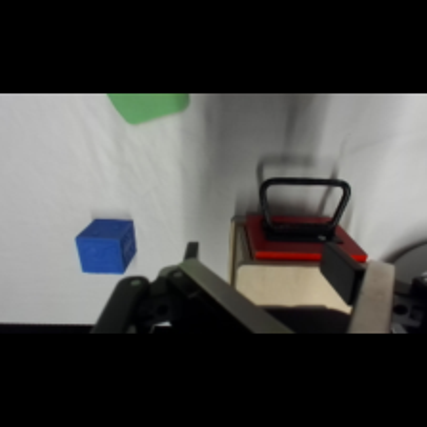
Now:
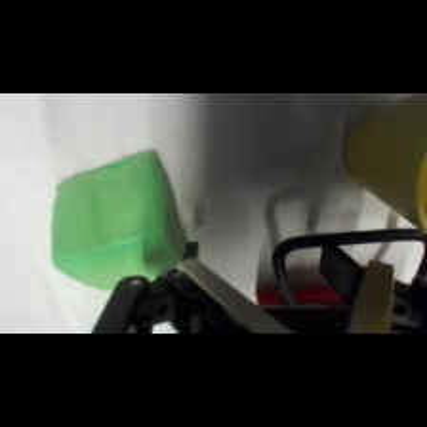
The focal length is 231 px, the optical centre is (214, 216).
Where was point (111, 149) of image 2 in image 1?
out of view
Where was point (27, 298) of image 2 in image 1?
[71, 138]
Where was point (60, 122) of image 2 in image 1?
out of view
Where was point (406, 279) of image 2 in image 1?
[350, 114]
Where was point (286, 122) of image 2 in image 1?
out of view
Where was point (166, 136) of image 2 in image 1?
out of view
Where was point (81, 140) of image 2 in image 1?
out of view
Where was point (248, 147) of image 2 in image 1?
out of view
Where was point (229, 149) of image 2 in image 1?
out of view
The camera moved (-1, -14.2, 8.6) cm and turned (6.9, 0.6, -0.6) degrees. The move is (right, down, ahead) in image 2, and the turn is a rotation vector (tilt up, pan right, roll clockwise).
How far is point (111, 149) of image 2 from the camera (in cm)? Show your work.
In image 1: out of view, so can't triangulate
Estimated depth ~ 16.8 cm
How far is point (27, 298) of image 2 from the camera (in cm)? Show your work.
In image 1: (71, 138)
Lens distortion: small
Without the rotation = (71, 138) rotated by (-6.9, -0.6, 0.6) degrees = (73, 166)
Parallax in y = 166 - 298 = -132 px
Pixels from centre = 166 - 216 = -50 px
Depth = (focal length * move down - pixels from centre * move ahead) / parallax = (231 * (-14.2) - (-50) * 8.6) / (-132) = (-3280.2 - (-430)) / (-132) = -2850.2 / (-132) = 21.6 cm
